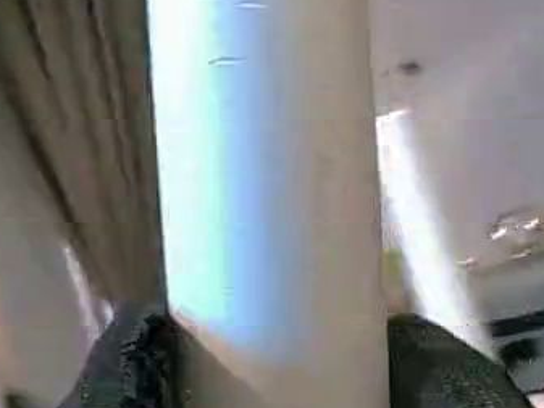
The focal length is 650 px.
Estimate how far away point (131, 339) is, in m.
0.089
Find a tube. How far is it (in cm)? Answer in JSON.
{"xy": [273, 208], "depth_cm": 8.6}
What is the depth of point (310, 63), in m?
0.085
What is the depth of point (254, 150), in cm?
8.5
